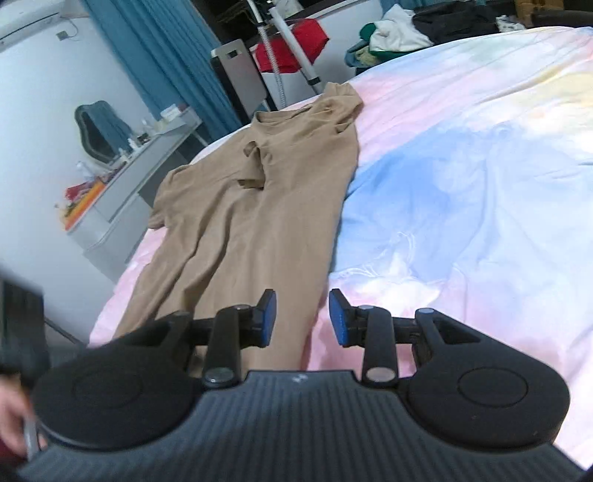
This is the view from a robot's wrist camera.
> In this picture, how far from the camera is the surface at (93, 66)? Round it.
1.3 m.
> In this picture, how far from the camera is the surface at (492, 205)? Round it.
0.2 m.
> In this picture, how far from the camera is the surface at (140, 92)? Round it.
1.7 m.
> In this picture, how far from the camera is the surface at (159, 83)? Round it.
1.7 m.
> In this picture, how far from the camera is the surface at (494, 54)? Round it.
0.4 m.
